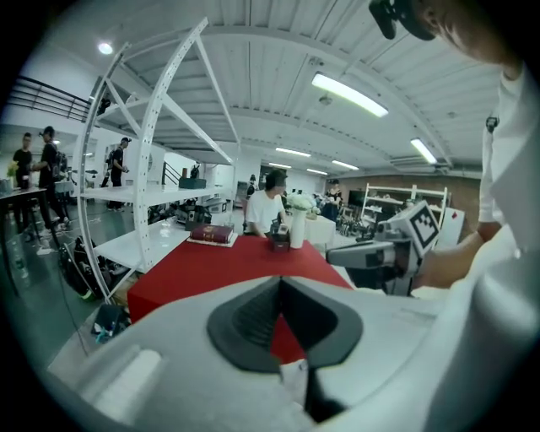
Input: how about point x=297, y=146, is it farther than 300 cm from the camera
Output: yes
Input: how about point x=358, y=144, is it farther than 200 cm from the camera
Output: yes
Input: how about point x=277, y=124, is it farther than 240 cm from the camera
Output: yes
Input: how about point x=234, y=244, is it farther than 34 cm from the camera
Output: yes
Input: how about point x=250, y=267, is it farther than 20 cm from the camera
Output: yes
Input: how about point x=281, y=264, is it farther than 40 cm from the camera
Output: yes
